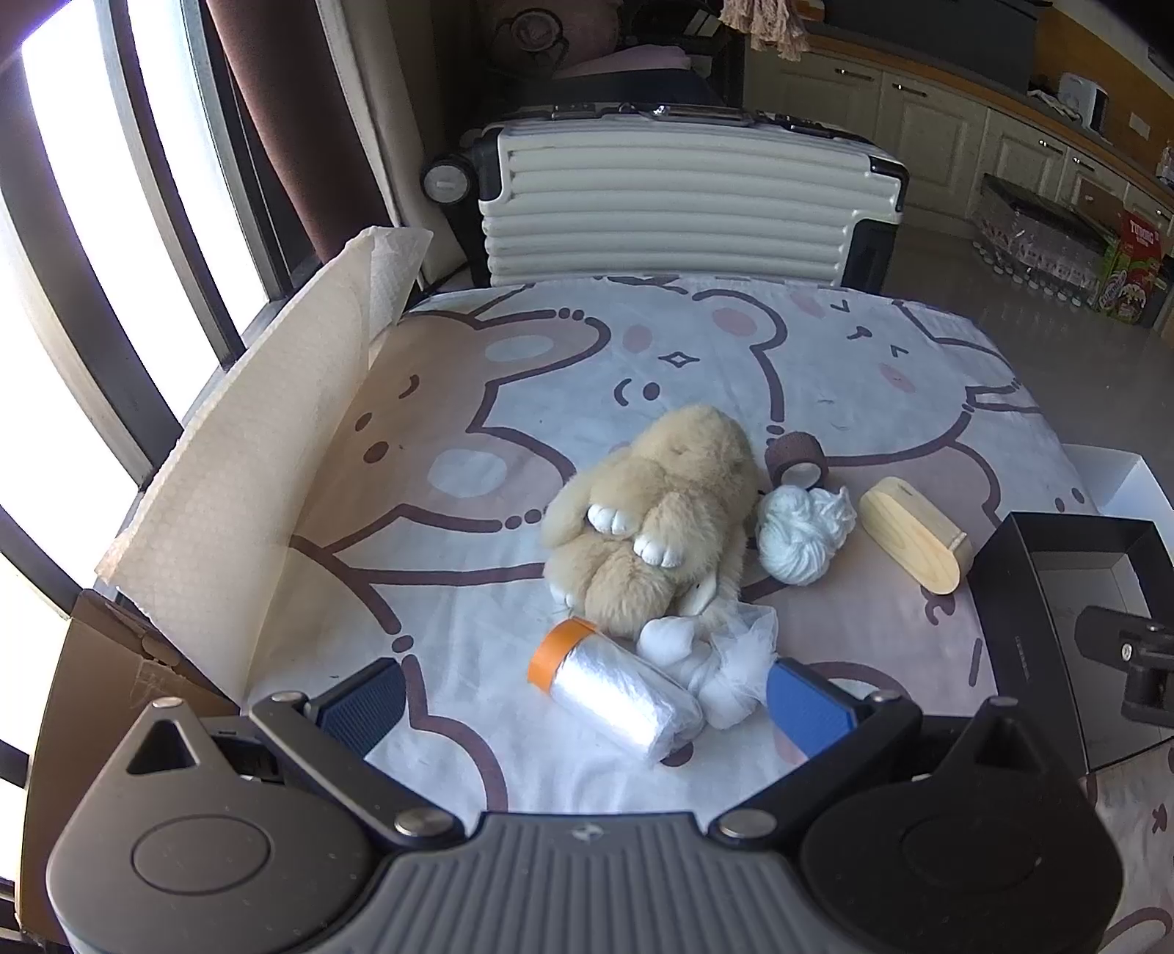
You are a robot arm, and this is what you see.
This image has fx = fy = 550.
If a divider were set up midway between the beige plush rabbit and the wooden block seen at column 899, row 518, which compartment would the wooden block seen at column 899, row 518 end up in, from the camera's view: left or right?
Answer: right
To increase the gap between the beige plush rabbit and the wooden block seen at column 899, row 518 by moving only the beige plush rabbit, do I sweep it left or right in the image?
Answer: left
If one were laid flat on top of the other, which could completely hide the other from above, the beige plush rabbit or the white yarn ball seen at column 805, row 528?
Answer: the beige plush rabbit
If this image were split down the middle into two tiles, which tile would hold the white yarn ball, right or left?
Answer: right
